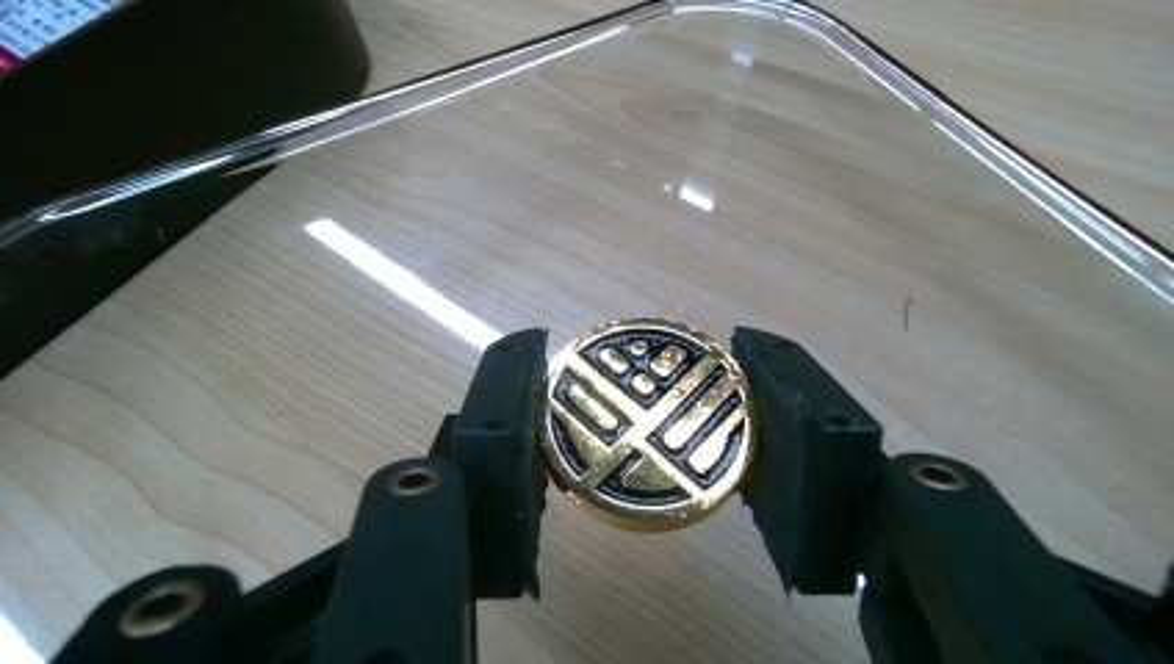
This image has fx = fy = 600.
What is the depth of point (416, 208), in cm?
19.7
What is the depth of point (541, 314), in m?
0.171
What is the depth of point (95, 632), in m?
0.050
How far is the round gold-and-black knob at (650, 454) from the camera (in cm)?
8.9
